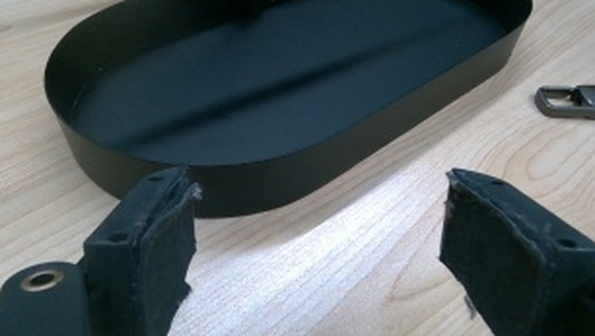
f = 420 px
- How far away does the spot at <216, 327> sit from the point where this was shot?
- The depth is 138 mm.
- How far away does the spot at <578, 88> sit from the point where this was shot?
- The depth is 235 mm.
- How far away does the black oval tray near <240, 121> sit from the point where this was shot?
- The depth is 211 mm.
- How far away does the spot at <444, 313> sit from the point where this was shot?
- The depth is 147 mm.
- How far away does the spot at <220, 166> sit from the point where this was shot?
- The depth is 149 mm.
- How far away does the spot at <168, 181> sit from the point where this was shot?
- The depth is 90 mm.
